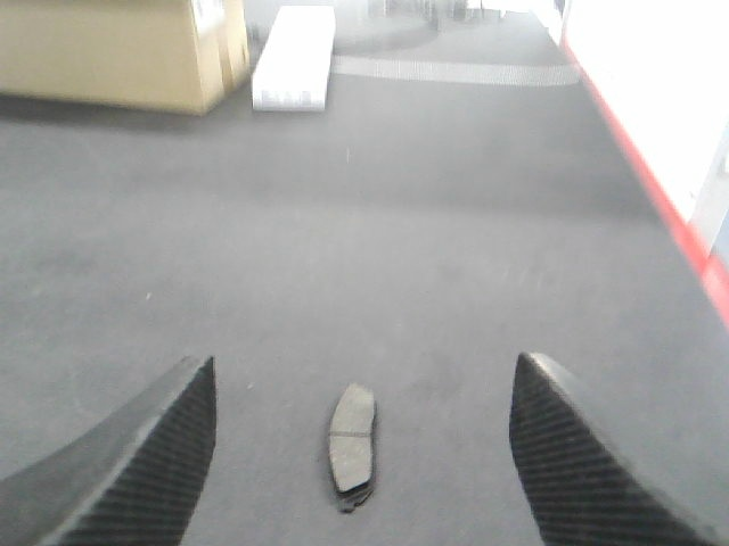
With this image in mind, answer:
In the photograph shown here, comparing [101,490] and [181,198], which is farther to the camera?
[181,198]

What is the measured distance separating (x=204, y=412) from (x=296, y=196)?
0.70 metres

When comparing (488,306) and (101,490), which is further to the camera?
(488,306)

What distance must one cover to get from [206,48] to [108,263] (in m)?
0.54

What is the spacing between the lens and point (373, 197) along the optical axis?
31.72 inches

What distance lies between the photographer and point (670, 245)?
0.71m

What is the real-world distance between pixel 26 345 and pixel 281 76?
2.338 ft

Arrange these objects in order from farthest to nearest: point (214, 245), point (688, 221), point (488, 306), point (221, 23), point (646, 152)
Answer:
1. point (221, 23)
2. point (646, 152)
3. point (688, 221)
4. point (214, 245)
5. point (488, 306)

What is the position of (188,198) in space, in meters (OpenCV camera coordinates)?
(-0.245, -0.079, 0.790)

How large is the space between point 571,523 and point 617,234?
70.5 cm

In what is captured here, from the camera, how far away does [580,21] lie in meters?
1.57

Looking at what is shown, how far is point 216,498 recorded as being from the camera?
0.41 metres

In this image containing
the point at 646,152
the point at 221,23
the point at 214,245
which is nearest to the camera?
the point at 214,245

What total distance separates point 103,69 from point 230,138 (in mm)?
300

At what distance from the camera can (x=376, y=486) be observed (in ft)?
1.39

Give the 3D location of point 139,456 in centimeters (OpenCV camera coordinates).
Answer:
(-3.4, 3.1, 8.7)

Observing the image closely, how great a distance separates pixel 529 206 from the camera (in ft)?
2.60

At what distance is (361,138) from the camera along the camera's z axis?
98.1cm

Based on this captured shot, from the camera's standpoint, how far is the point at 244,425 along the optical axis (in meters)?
0.47

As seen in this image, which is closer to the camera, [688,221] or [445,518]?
[445,518]

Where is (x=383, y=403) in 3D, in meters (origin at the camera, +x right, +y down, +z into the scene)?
(0.017, 0.129, 0.490)

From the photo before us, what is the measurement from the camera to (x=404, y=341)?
0.56 metres

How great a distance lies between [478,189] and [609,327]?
31.7cm
